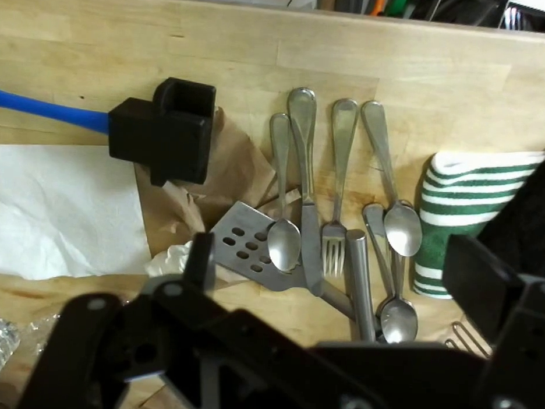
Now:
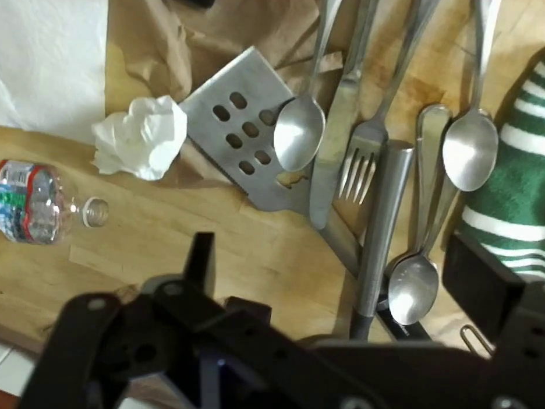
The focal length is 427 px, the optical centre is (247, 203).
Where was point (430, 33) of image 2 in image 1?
[351, 165]
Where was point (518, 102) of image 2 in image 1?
[423, 195]
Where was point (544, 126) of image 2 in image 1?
[443, 208]
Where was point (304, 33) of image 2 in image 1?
[269, 184]
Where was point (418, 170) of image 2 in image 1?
[375, 244]
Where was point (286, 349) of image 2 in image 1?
on the gripper
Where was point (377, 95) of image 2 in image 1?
[330, 206]
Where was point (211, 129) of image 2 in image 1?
[225, 251]
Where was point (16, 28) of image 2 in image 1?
[81, 217]
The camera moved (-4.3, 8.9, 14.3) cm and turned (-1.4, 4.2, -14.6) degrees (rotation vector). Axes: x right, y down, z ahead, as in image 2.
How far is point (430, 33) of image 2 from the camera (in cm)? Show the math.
Match in image 1: (351, 165)
Lens distortion: small
Without the rotation = (351, 165) rotated by (1.4, -4.2, 14.6) degrees = (326, 178)
Shift in y = 178 - 33 = 145 px
Pixels from centre = 178 - 203 = -25 px
Depth = (focal length · move down - pixels from centre · move ahead) / shift = (427 · 8.9 - (-25) · 14.3) / 145 = (3800.3 - (-357.5)) / 145 = 4157.8 / 145 = 28.7 cm
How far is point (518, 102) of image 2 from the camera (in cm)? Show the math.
Match in image 1: (423, 195)
Lens distortion: small
Without the rotation = (423, 195) rotated by (1.4, -4.2, 14.6) degrees = (385, 225)
Shift in x = 385 - 518 = -133 px
Pixels from centre = 385 - 247 = 138 px
Depth = (focal length · move right - pixels from centre · move ahead) / shift = (427 · (-4.3) - 138 · 14.3) / (-133) = (-1836.1 - 1973.4) / (-133) = -3809.5 / (-133) = 28.6 cm
